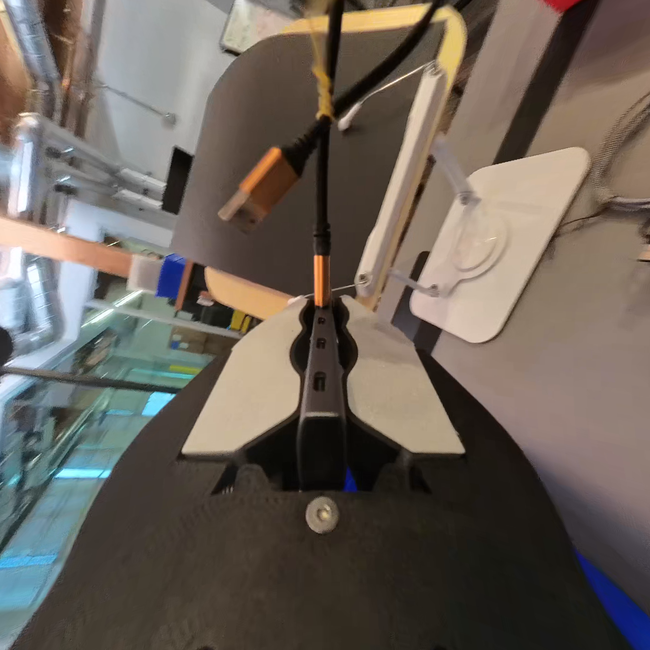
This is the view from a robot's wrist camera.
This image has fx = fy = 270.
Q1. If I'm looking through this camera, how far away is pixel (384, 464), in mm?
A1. 66

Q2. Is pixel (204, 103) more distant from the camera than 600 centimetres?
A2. No.

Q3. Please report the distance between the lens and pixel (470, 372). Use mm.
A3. 336

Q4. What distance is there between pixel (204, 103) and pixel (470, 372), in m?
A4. 4.684

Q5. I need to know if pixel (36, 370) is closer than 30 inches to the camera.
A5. No.

